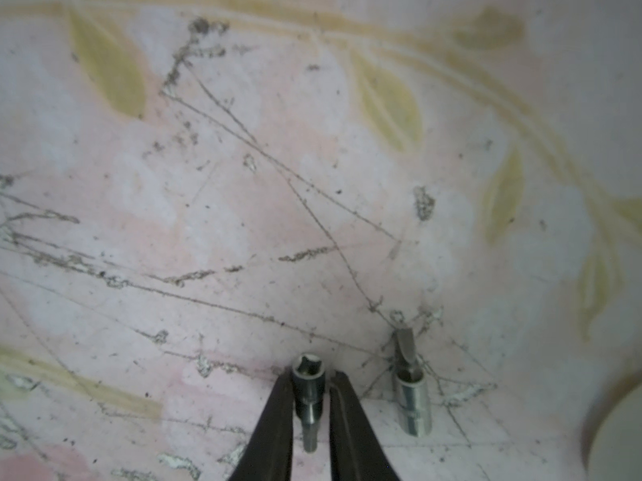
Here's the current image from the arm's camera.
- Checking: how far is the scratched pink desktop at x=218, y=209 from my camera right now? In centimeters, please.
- 8.2 centimeters.
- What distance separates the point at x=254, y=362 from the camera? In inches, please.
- Looks like 3.8 inches.
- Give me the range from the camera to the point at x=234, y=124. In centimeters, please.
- It's about 7.6 centimeters away.
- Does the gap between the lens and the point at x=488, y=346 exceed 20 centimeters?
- nope
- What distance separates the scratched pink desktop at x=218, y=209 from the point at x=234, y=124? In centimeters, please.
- I get 2.4 centimeters.
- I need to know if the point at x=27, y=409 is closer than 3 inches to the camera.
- nope
